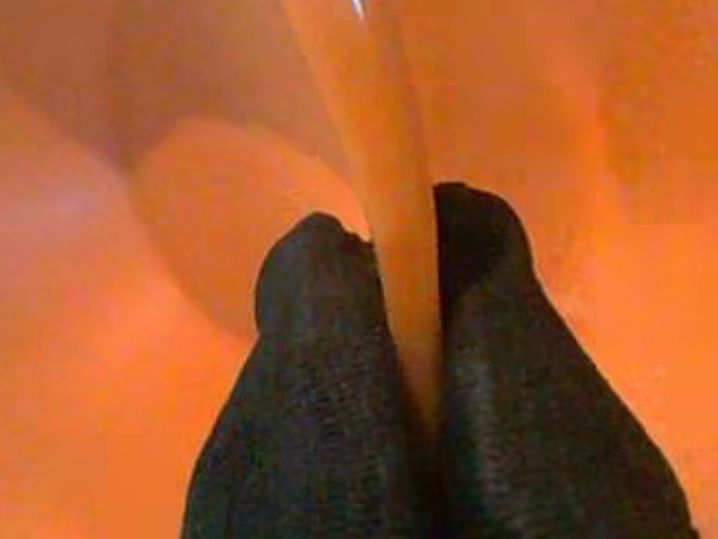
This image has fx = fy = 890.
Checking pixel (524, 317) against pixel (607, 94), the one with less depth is pixel (524, 317).
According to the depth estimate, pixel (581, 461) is 6 centimeters from the camera.
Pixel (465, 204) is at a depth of 8 centimeters.
